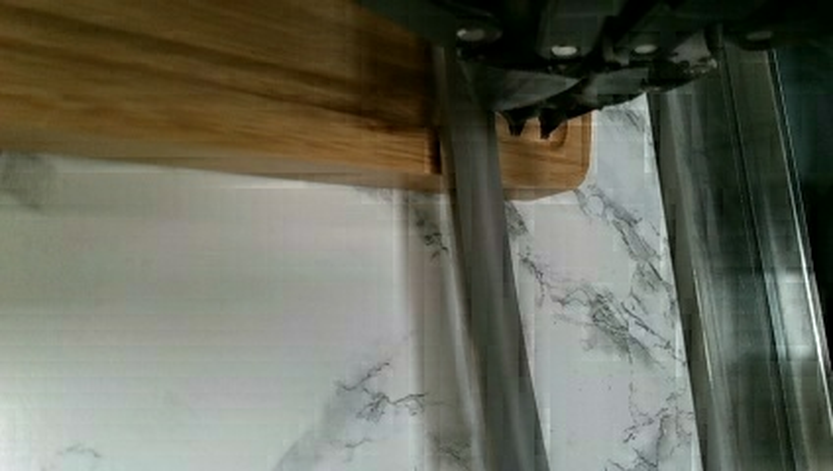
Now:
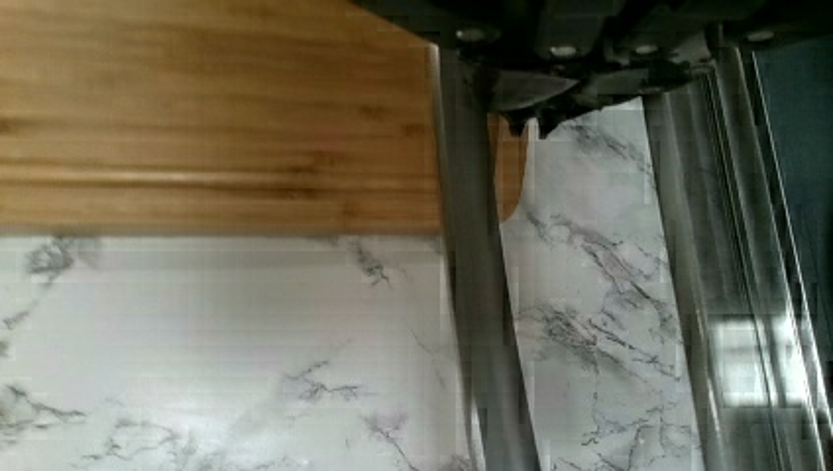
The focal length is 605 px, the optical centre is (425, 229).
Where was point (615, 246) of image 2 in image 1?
[636, 223]
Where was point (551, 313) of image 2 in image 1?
[593, 295]
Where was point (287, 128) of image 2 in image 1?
[357, 21]
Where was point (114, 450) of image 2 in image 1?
out of view
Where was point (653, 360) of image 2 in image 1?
[667, 345]
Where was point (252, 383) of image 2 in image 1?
[297, 401]
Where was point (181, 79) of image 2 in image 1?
out of view
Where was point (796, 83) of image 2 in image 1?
[780, 74]
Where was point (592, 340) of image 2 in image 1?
[625, 325]
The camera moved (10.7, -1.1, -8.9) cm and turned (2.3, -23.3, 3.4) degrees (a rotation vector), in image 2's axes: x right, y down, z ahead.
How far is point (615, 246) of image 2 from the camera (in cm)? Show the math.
Match in image 1: (636, 223)
Lens distortion: small
Without the rotation = (636, 223) rotated by (-2.3, 23.3, -3.4) degrees = (980, 225)
Shift in x = 980 - 615 = 365 px
Pixels from centre = 980 - 425 = 555 px
Depth = (focal length × move right - pixels from centre × move ahead) / shift = (605 × 10.7 - 555 × (-8.9)) / 365 = (6473.5 - (-4939.5)) / 365 = 11413 / 365 = 31.3 cm
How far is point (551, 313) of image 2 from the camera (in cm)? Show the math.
Match in image 1: (593, 295)
Lens distortion: small
Without the rotation = (593, 295) rotated by (-2.3, 23.3, -3.4) degrees = (920, 318)
Shift in x = 920 - 551 = 369 px
Pixels from centre = 920 - 425 = 495 px
Depth = (focal length × move right - pixels from centre × move ahead) / shift = (605 × 10.7 - 495 × (-8.9)) / 369 = (6473.5 - (-4405.5)) / 369 = 10879 / 369 = 29.5 cm
